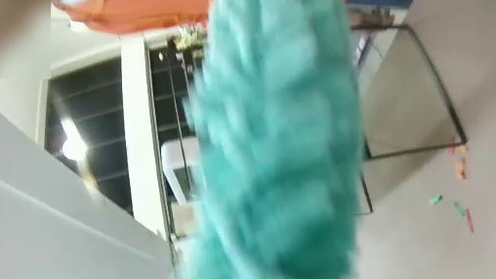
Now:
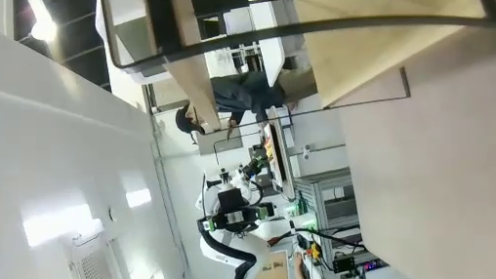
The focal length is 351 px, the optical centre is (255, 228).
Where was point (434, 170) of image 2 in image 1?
[392, 263]
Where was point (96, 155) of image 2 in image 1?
[117, 273]
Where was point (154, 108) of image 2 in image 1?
[173, 236]
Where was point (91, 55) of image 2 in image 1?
[117, 179]
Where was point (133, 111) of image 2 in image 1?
[153, 237]
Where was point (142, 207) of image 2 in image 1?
out of view
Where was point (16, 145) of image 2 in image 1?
[46, 251]
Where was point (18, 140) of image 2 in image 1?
[48, 247]
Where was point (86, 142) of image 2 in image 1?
[109, 260]
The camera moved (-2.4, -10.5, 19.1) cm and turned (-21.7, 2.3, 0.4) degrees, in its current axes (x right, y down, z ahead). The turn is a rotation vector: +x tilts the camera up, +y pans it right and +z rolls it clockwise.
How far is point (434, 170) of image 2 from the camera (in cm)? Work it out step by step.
Match in image 1: (392, 263)
Lens distortion: too large to triangulate
Depth by eye ~ 52.5 cm
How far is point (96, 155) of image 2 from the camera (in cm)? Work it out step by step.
Match in image 1: (117, 273)
Lens distortion: too large to triangulate
Depth by eye ~ 332.7 cm
